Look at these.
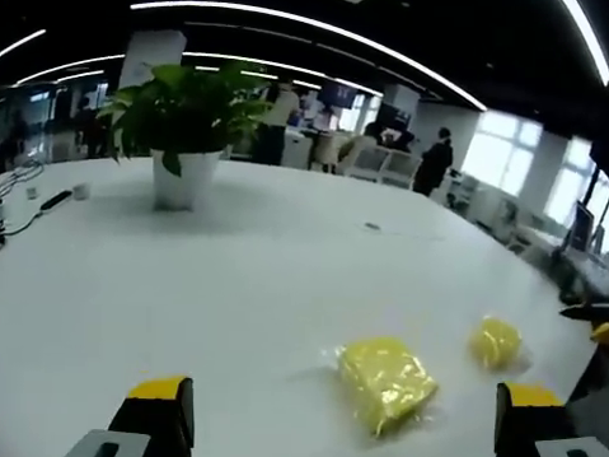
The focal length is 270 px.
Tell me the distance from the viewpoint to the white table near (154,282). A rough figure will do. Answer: approx. 32 cm
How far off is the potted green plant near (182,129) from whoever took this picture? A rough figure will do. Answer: approx. 44 cm
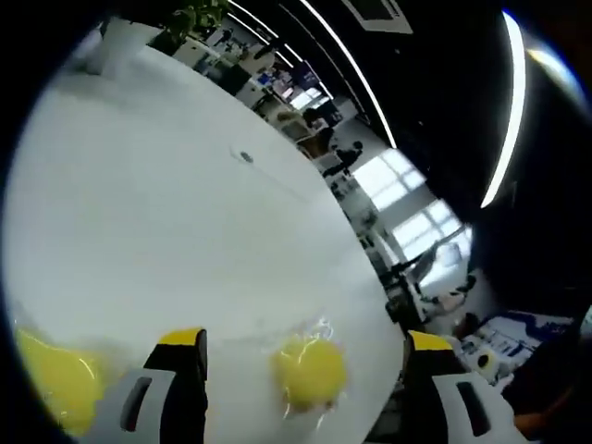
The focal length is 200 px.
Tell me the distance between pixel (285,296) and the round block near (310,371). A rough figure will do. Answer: approx. 12 cm
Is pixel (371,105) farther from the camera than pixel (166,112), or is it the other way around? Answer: pixel (371,105)
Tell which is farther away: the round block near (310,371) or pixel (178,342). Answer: the round block near (310,371)
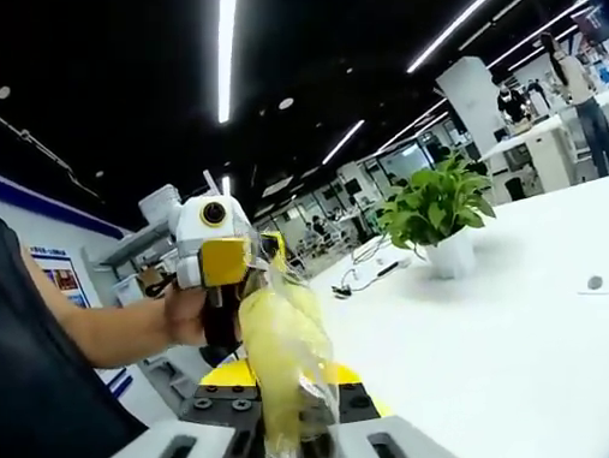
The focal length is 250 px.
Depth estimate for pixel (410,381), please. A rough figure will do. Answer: approx. 38 cm
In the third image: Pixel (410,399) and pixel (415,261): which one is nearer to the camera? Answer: pixel (410,399)
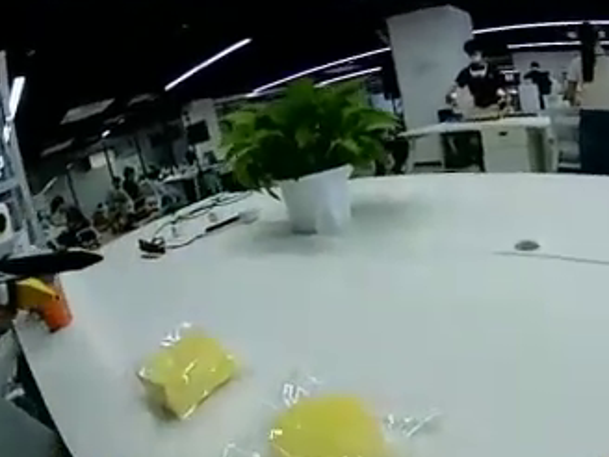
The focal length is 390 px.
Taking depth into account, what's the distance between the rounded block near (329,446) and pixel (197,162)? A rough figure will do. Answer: approx. 592 cm
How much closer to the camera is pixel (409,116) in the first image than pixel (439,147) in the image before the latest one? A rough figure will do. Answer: 169 cm
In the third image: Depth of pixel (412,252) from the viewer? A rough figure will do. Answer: approx. 108 cm
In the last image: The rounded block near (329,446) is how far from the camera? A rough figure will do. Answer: approx. 22 cm
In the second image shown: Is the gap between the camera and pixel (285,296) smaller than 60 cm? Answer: yes
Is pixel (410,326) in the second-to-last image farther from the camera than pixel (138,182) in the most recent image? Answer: no
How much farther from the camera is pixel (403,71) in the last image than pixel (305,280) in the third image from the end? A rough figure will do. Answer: 495 cm
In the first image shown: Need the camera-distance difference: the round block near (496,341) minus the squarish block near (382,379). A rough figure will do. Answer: approx. 7 cm
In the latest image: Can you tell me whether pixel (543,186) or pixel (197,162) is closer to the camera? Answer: pixel (543,186)
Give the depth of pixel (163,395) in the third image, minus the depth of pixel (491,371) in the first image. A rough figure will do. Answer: 147 cm
